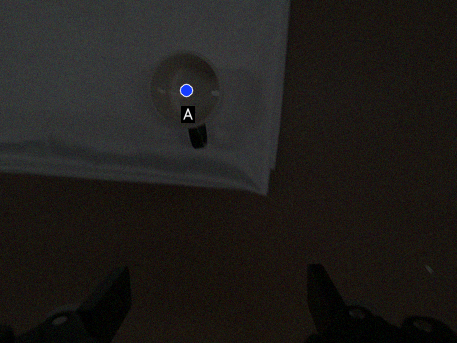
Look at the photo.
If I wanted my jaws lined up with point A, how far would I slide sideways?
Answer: 6.8 cm to the left.
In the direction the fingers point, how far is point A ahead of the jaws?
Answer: Approx. 31.4 cm.
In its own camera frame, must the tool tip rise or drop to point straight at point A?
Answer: Up.
